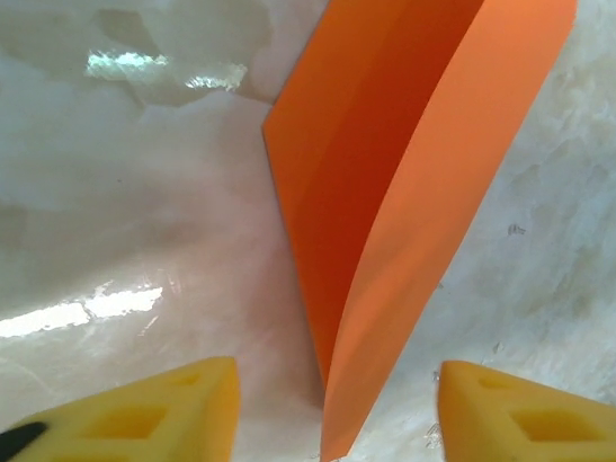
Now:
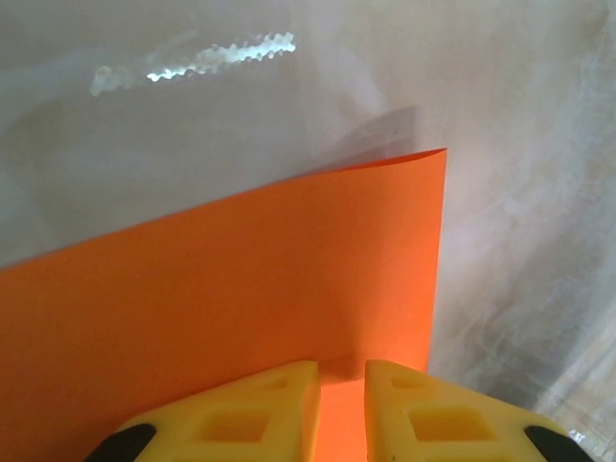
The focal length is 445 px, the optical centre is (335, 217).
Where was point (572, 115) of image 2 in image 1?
out of view
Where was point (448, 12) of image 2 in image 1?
out of view
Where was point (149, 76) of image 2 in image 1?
out of view
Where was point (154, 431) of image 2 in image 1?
on the gripper
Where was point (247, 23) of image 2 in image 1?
out of view
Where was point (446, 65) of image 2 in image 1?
out of view
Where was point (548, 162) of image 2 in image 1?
out of view
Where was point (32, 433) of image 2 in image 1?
out of view
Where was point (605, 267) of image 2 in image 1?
out of view
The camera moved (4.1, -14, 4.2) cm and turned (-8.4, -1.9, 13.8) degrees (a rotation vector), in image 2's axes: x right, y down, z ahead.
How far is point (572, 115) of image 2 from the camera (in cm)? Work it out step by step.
Same point in image 1: out of view, so can't triangulate
Depth ≈ 12.6 cm
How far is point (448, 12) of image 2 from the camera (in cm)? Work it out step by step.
Same point in image 1: out of view, so can't triangulate
Depth ≈ 8.4 cm
